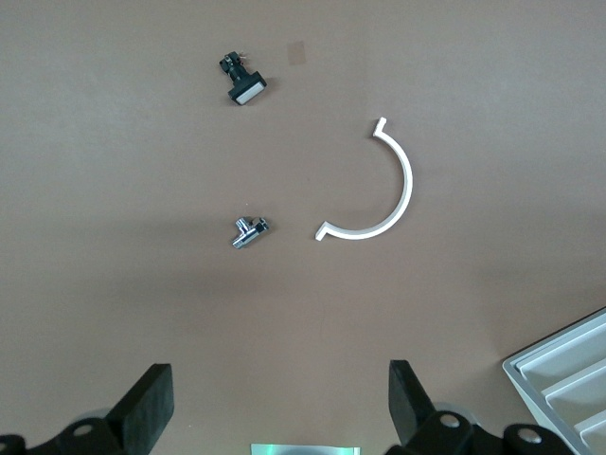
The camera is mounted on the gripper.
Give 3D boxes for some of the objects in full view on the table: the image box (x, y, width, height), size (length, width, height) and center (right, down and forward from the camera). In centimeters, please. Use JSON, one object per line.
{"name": "silver metal tee fitting", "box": [232, 217, 38, 32], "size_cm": [5.9, 3.6, 1.6], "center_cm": [-8.3, 0.2, 55.4]}

